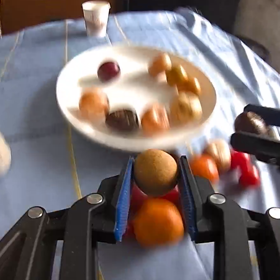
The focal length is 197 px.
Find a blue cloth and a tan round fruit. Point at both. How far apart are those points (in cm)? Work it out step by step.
Blue cloth: at (14, 81), depth ≈ 31.7 cm
Tan round fruit: at (156, 172), depth ≈ 11.0 cm
Difference across the image ≈ 29.9 cm
Depth difference = 31.7 − 11.0 = 20.7 cm
Distance = √(difference across the image² + depth difference²) = √(29.9² + 20.7²) = 36.4 cm
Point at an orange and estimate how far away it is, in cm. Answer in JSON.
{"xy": [158, 221], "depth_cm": 15.8}
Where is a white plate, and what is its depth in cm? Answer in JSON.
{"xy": [75, 108], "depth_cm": 26.9}
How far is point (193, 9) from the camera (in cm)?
131.3
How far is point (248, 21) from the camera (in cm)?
144.9
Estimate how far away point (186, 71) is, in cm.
36.9
